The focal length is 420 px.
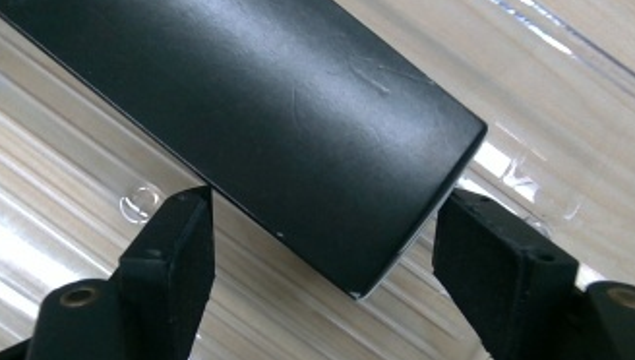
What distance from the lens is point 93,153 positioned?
0.138 m

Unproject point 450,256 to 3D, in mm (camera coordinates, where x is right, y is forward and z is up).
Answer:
(30, 97, -17)

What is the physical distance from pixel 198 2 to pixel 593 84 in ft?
0.484

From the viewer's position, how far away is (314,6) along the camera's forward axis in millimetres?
105

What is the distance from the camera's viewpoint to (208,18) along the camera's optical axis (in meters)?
0.104

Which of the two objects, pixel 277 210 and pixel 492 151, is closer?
pixel 277 210

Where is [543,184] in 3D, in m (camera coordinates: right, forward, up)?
(0.082, 0.159, -0.002)

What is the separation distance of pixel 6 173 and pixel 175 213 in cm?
9.1

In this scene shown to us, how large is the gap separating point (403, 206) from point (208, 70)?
0.193 feet

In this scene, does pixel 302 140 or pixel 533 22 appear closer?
pixel 302 140

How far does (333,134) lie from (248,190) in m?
0.025

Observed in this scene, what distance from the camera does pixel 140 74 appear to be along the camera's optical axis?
0.102 metres

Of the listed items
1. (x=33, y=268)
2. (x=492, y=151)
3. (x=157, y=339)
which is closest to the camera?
(x=157, y=339)

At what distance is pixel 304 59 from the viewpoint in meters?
0.105

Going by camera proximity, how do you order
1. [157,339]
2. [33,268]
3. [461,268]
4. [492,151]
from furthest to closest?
[492,151] > [33,268] > [461,268] > [157,339]

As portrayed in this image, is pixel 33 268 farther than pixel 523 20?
No

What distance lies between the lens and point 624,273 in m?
0.161

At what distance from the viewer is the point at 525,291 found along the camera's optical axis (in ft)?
0.239

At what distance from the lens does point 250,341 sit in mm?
139

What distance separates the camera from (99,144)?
138mm

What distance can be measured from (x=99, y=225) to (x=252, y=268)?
53 millimetres

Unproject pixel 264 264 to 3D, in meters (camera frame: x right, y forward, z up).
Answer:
(-0.018, 0.143, -0.029)

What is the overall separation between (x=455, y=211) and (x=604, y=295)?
0.032 m
